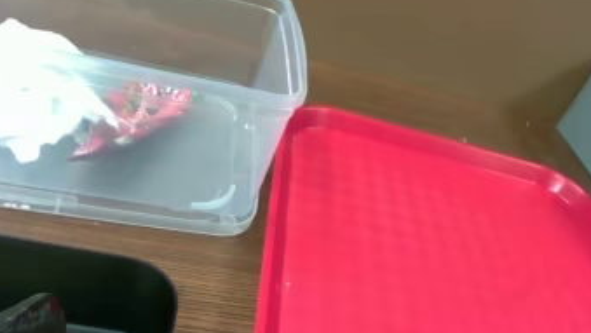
[request] What is the distance between the camera and the spot at pixel (534,131), in centimeters?
[reply] roughly 63.4 cm
[request] What's the depth of the spot at pixel (30,262) in this frame, in centimeters?
[reply] roughly 27.0 cm
[request] Estimate how far from the lens the spot at pixel (7,178) is. Answer in centimeters.
[reply] roughly 33.4 cm
[request] Need the farther of the spot at pixel (386,274) and the spot at pixel (386,210) from the camera.
[reply] the spot at pixel (386,210)
[request] The spot at pixel (393,182) further away than the spot at pixel (572,7)? Write 1 for yes and 0 for no.
[reply] 0
[request] Find the distance between the spot at pixel (386,210) and the spot at pixel (572,7). Answer in centimeters.
[reply] roughly 36.0 cm
